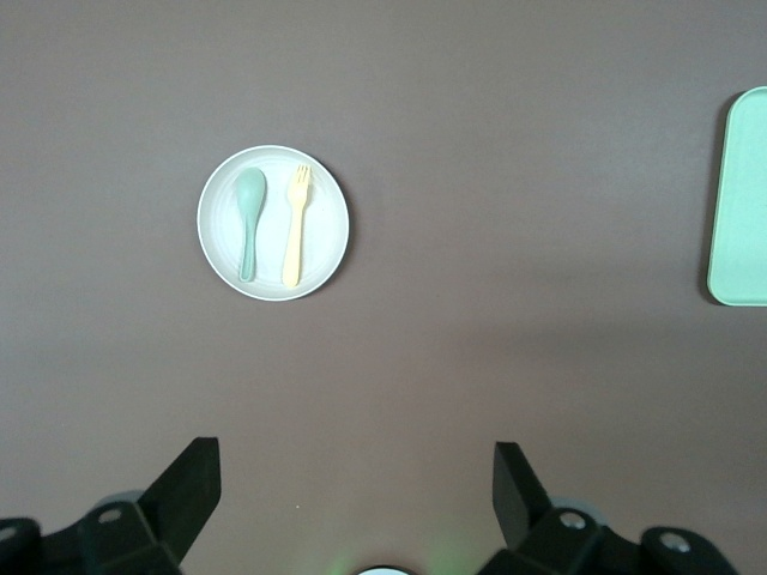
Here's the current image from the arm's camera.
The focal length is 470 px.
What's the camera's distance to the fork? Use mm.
Approximately 599 millimeters
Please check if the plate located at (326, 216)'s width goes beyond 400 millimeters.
No
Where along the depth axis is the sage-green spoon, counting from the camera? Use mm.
Approximately 605 millimeters
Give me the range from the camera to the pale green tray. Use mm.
Approximately 582 millimeters
